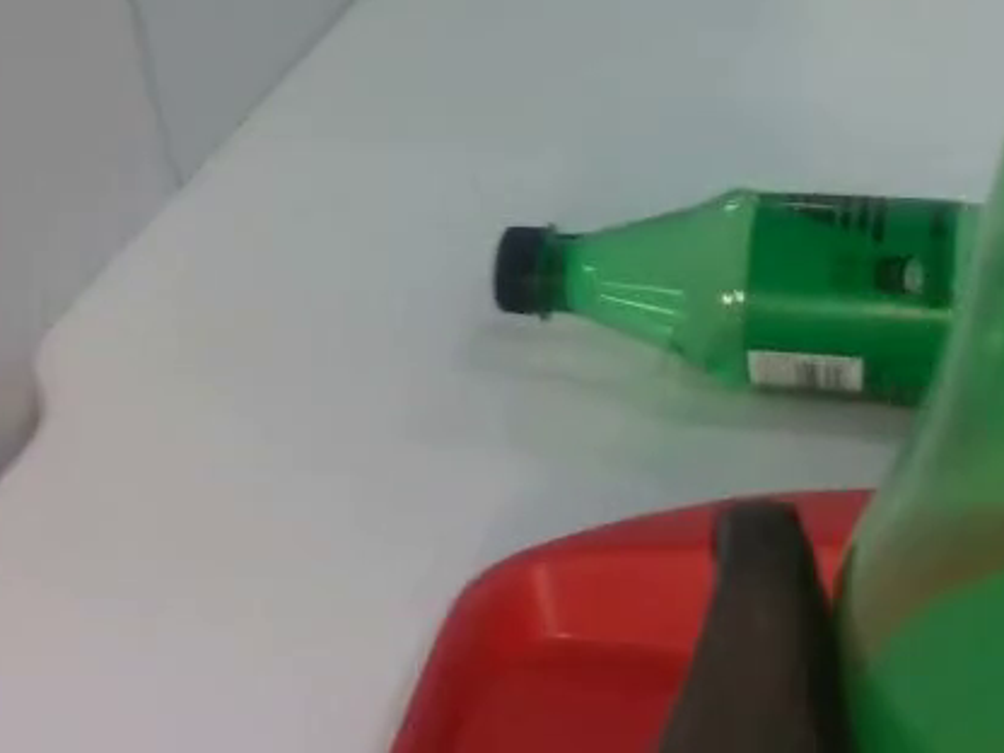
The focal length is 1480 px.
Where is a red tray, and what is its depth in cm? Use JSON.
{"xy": [563, 650], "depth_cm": 37.1}
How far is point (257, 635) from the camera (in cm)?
38.9
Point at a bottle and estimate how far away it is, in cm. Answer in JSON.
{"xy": [787, 293], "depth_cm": 42.8}
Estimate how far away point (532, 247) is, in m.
0.468
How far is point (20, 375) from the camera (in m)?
0.509
